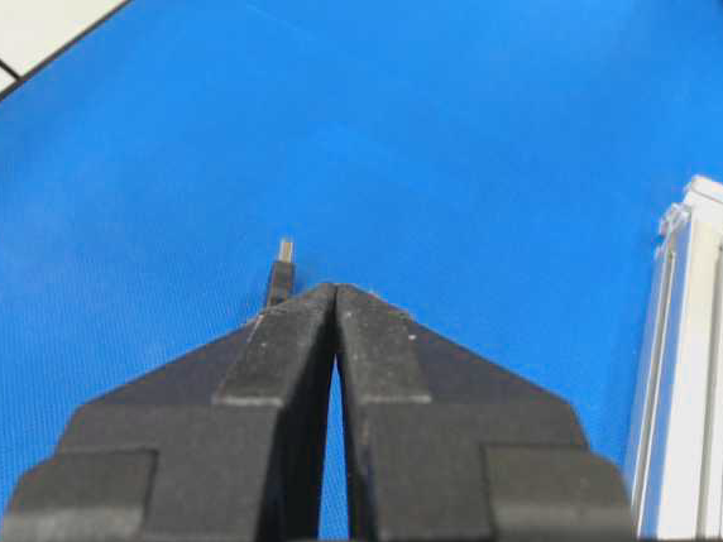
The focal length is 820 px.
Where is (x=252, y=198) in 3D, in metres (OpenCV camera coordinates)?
(-0.042, -0.028, 0.315)

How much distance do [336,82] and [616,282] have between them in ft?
0.497

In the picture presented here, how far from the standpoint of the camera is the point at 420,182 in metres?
0.343

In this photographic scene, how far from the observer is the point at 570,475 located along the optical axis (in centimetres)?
8.1

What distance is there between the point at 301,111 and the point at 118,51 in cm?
8.4

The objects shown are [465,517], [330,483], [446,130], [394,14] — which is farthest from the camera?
[394,14]

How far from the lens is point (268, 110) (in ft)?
1.154

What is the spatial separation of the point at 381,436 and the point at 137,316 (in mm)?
195

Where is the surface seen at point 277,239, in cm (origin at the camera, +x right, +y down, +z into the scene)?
(-3.1, -1.2, 30.5)

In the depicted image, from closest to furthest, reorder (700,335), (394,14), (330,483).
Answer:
(330,483)
(700,335)
(394,14)

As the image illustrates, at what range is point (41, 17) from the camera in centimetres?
36.4

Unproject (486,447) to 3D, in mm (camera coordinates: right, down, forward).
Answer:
(13, 18, 84)

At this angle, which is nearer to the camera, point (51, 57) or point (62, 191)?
point (62, 191)

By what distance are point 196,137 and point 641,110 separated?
224 mm

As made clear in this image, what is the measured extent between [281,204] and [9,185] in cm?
9.9

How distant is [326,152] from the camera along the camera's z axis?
34.2 cm

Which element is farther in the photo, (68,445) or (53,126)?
(53,126)

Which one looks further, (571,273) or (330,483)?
(571,273)

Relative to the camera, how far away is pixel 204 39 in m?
0.374

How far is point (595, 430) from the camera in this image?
0.920ft

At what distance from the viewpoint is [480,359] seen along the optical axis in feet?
0.359

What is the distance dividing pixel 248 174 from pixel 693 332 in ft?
0.575

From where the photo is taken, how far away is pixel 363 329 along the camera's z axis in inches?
4.81
